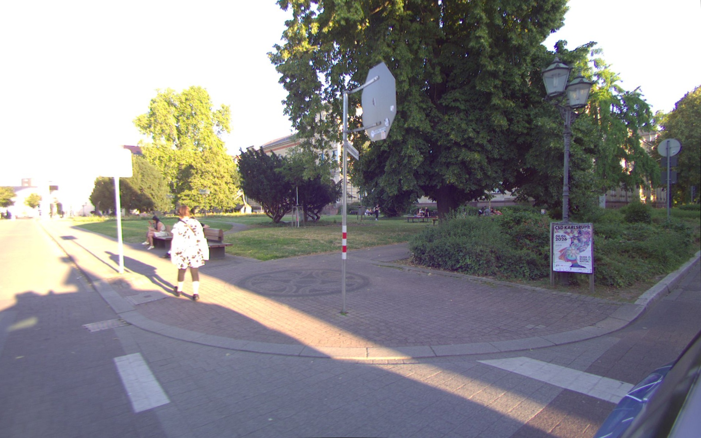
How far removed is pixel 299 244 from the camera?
1268 centimetres

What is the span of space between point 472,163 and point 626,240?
538 cm

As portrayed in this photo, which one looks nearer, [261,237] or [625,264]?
[625,264]

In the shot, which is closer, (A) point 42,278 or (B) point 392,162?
(A) point 42,278

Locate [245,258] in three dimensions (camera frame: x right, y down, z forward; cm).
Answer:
(-297, 123, 1068)

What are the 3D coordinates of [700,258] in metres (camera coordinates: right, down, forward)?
(9.88, 1.19, 10.09)

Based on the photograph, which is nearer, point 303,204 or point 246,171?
point 246,171

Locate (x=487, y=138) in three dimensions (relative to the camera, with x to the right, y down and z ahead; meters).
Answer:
(5.83, -3.00, 14.90)

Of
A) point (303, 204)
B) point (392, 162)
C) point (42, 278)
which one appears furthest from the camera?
point (303, 204)

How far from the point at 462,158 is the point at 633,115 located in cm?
3171

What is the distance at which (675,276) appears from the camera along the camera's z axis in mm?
7489

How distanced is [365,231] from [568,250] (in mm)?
10684

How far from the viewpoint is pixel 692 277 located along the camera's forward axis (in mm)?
8039

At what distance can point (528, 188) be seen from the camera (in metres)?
14.1

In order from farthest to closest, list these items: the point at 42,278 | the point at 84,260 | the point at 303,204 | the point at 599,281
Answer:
the point at 303,204
the point at 84,260
the point at 42,278
the point at 599,281

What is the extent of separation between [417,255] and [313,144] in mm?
8369

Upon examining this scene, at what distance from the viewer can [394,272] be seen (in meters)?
8.52

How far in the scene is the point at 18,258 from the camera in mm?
12539

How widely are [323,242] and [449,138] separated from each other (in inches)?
242

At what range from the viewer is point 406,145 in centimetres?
1414

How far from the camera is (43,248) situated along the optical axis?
16198 millimetres

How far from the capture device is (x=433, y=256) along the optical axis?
9062mm

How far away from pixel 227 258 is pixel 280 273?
307 cm
